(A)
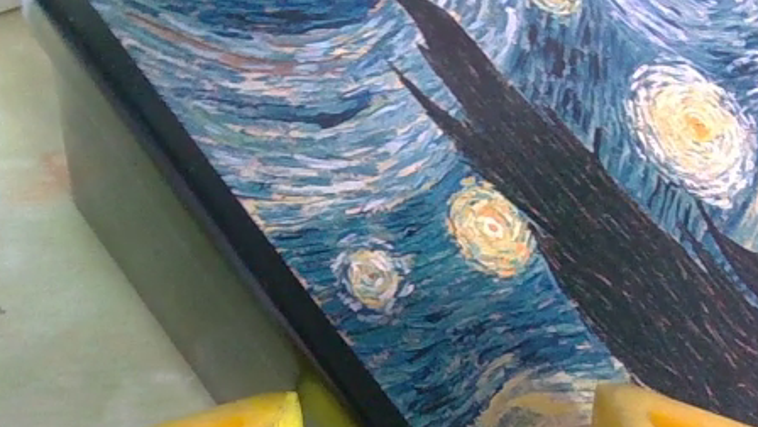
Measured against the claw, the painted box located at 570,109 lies right.
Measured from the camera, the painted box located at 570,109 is 0.115m away.
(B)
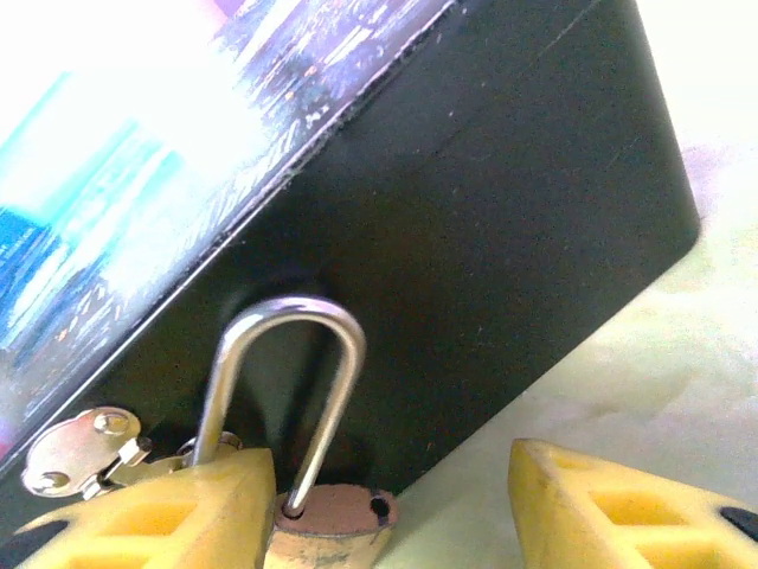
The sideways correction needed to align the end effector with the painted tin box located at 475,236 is 0.015m to the right.
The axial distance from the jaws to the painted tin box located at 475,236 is 0.012m.
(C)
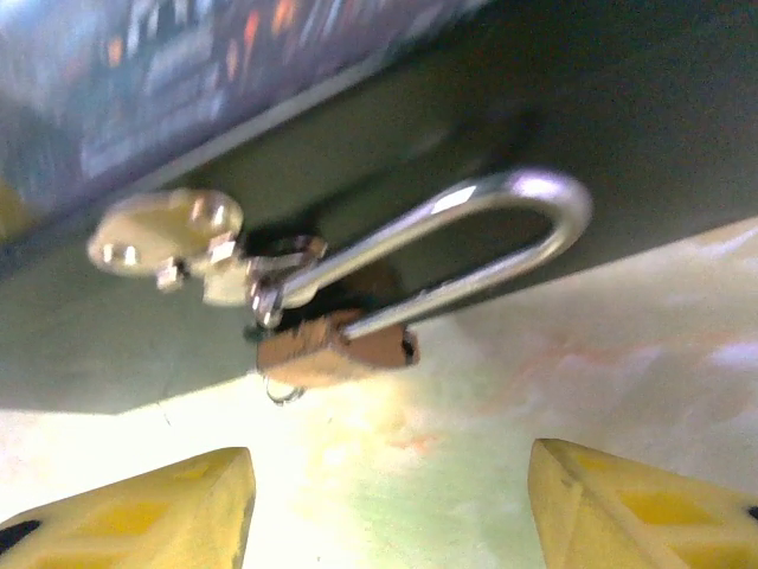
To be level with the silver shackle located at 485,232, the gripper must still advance 0.006m.
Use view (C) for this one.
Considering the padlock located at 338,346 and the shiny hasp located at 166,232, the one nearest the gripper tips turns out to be the padlock.
